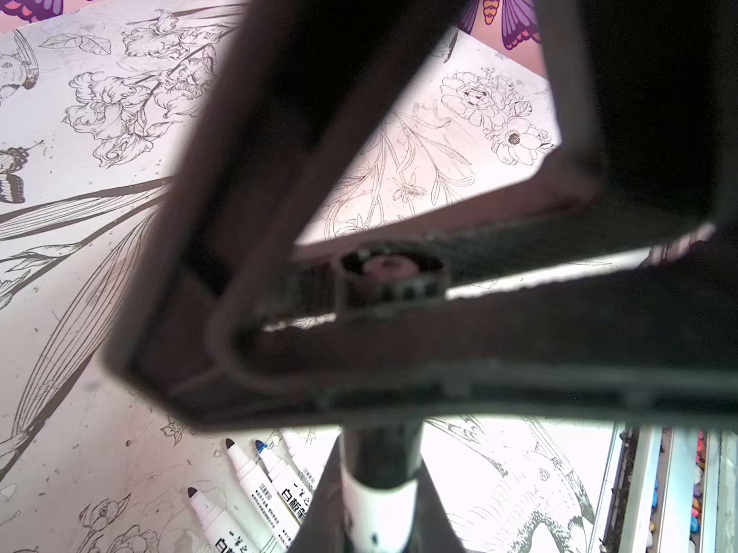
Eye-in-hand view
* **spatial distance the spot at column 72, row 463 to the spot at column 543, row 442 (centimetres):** 32.0
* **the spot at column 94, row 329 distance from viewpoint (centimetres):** 22.7
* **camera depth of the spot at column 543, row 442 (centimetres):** 24.2
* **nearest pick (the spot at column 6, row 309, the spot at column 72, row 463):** spot at column 72, row 463
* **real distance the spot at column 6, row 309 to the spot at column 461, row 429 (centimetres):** 33.7
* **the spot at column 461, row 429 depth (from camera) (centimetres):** 23.8
